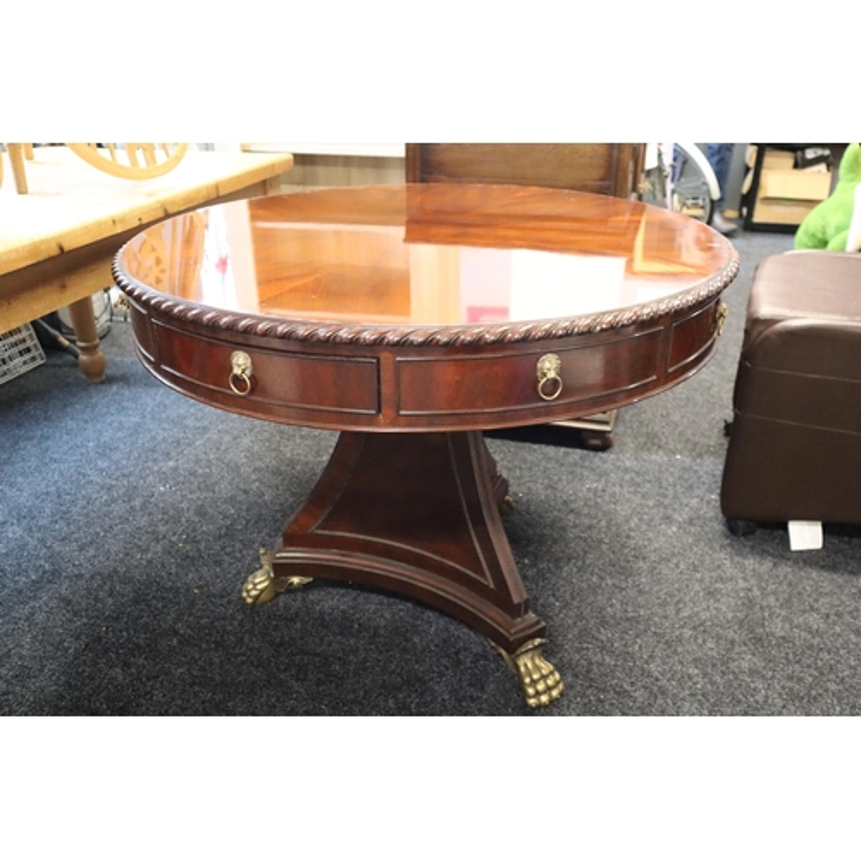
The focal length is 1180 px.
nearer the camera? the carved rope edge molding or the glass table top cover
=> The carved rope edge molding.
Distance of the brass paw foot at pixel (269, 582) from camera < 1 meter?
=> No.
The brass paw foot at pixel (269, 582) is how far from the carved rope edge molding at pixel (427, 331)?
=> Approximately 0.91 meters.
What distance is the point at (605, 488) from the camera at?
=> Approximately 2.90 meters.
Which is closest to the camera between the point at (271, 483) and the point at (224, 693)?
=> The point at (224, 693).
